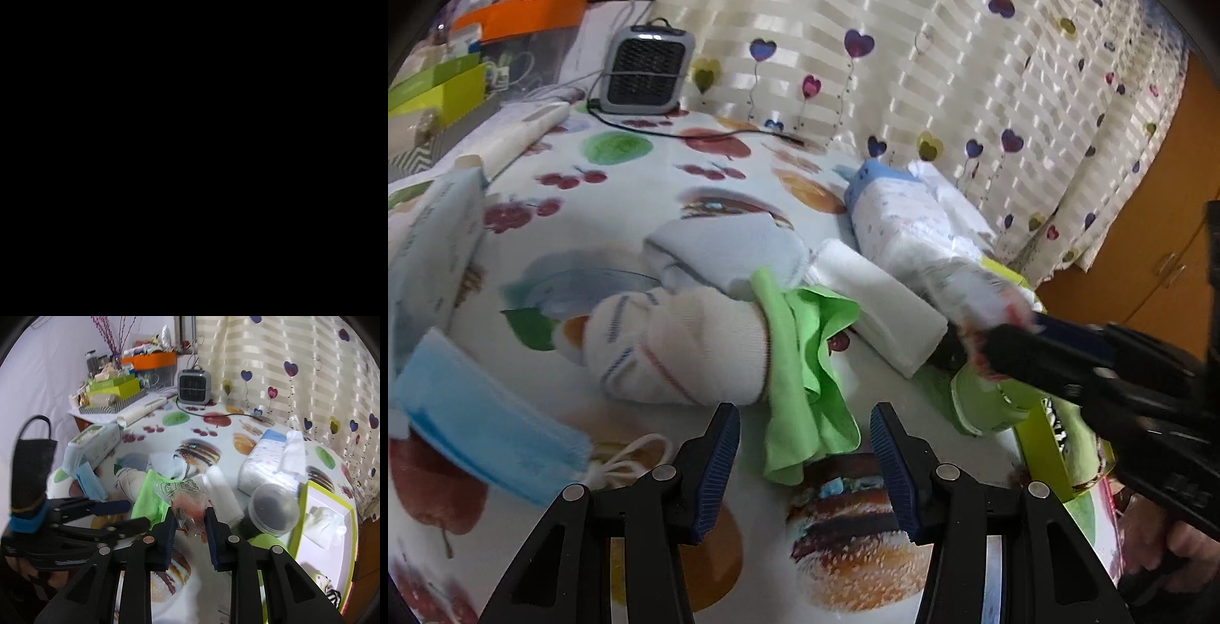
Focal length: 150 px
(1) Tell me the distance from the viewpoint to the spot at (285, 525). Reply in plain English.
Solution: About 0.132 metres from the camera.
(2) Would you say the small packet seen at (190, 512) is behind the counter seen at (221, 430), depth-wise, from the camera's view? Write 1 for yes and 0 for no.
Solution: 0
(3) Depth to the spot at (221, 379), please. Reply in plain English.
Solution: About 0.525 metres from the camera.
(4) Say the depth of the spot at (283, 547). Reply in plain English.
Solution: Estimated at 0.114 metres.
